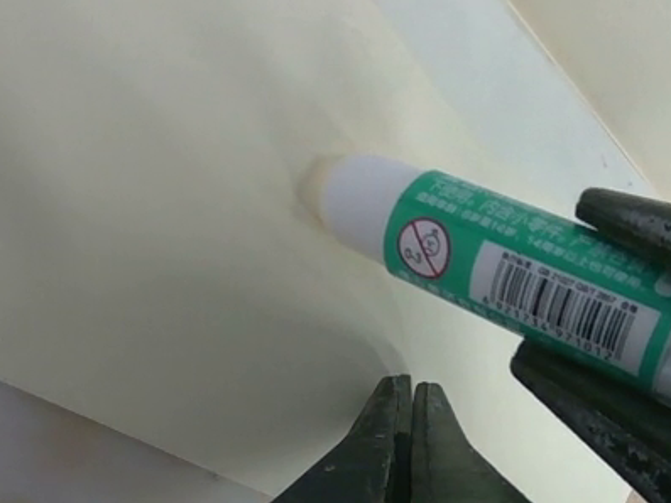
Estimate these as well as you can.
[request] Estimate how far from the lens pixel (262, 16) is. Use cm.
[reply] 12.6 cm
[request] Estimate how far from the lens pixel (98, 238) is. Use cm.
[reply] 11.8 cm
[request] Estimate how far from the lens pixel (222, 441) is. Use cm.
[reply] 13.3 cm
